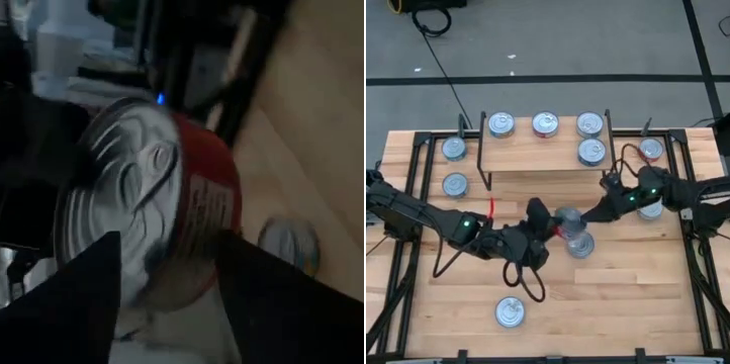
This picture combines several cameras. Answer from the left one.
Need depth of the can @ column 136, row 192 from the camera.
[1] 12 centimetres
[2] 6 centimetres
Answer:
[1]
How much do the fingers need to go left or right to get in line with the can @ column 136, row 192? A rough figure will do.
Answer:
left by 1 centimetre
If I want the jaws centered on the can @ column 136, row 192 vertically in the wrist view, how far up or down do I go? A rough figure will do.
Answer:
up by 1 centimetre
